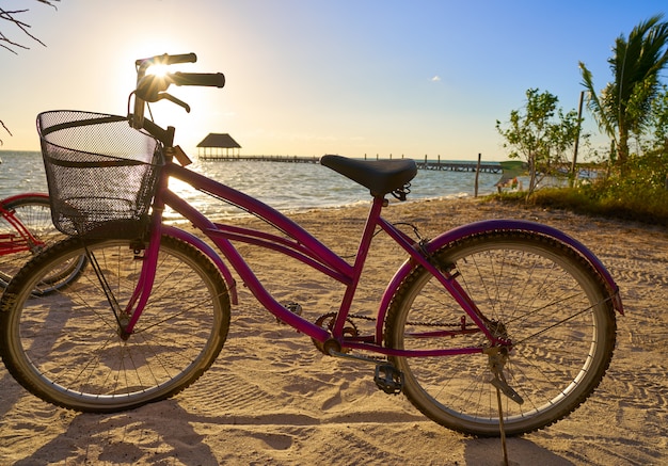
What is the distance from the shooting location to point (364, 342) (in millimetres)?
2354

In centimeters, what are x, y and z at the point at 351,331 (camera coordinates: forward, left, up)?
(237, -9, -50)

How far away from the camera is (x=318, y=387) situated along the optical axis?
2818 mm

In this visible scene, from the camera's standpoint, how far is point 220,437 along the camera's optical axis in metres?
2.32

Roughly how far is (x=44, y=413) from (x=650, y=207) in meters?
10.9

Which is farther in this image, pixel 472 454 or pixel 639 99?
pixel 639 99

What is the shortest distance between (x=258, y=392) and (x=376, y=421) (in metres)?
0.72

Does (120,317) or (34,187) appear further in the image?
(34,187)

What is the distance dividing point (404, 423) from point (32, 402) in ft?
6.71

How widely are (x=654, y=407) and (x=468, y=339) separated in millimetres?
1167

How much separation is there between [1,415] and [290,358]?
1.64m

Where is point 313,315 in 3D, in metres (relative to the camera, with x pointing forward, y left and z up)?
(4.03, 0.18, -0.71)

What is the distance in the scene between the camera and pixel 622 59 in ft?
51.1

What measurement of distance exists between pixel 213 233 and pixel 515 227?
1454mm

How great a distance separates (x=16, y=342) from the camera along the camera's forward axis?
91.5 inches

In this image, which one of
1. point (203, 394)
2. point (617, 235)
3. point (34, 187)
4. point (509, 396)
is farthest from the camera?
point (34, 187)

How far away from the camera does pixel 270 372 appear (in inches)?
118

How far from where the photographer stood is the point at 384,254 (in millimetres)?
6523

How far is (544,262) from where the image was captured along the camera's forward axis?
5.73 metres

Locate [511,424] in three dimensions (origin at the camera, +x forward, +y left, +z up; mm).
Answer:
(2391, -915, -990)

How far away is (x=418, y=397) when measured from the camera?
92.8 inches

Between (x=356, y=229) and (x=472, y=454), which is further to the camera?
(x=356, y=229)

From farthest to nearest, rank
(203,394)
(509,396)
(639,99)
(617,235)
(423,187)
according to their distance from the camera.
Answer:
1. (423,187)
2. (639,99)
3. (617,235)
4. (203,394)
5. (509,396)
